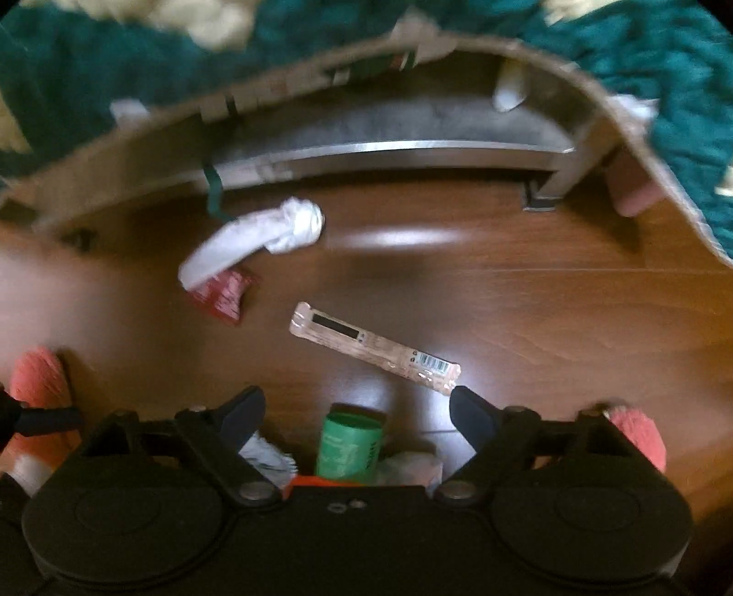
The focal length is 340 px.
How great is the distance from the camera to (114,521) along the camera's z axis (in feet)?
0.124

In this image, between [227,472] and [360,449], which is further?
[360,449]

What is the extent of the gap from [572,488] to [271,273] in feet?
0.993

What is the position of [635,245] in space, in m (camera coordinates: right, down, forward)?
(0.296, -0.073, 0.278)

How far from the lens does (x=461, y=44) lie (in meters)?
0.122

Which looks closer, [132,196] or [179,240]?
[132,196]

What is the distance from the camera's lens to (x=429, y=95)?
0.205 m

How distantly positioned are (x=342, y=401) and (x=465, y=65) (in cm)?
30.2

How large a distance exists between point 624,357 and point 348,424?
28.0cm

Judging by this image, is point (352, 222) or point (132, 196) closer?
point (132, 196)

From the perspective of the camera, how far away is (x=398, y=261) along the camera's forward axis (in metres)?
0.303

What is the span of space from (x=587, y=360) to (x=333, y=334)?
9.61 inches

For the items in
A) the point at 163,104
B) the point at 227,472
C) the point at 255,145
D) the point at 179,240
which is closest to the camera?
the point at 227,472

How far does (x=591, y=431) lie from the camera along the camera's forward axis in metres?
0.077

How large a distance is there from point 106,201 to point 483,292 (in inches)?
14.11

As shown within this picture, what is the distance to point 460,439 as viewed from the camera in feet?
0.929

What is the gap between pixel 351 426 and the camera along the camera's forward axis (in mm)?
249

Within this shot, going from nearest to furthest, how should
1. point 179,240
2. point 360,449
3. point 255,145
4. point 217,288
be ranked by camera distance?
point 255,145
point 360,449
point 217,288
point 179,240

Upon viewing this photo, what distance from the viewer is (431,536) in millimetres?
45

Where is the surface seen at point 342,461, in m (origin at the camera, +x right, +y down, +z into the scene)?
(-0.016, 0.115, 0.243)

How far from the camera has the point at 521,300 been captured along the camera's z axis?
0.287 meters

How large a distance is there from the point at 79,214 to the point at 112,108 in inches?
8.39

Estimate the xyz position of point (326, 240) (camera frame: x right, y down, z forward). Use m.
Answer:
(-0.035, -0.067, 0.312)
